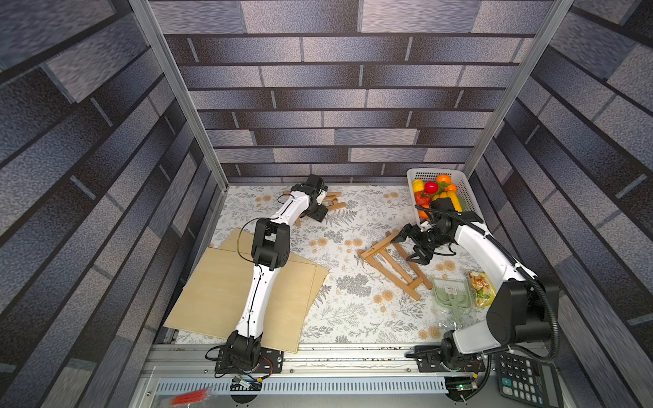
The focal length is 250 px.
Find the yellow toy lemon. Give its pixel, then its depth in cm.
(418, 186), 114.0 cm
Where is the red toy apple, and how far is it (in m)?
(431, 187), 1.090 m
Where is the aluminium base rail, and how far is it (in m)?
(381, 374), 0.749 m
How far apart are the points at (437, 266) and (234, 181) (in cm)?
102.5
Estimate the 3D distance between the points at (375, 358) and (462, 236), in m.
0.474
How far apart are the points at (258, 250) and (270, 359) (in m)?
0.354
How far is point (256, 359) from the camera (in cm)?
68.0
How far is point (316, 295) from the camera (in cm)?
88.2
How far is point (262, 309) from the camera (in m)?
0.683
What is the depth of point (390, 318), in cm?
83.9
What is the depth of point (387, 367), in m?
0.747
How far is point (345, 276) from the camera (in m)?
0.932
